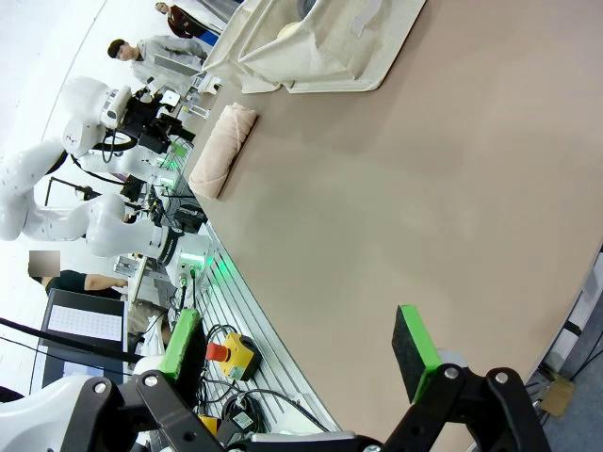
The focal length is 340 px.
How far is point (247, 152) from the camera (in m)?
0.693
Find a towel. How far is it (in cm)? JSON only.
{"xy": [208, 176], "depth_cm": 71.0}
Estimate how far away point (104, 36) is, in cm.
369.4
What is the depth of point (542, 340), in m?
0.174
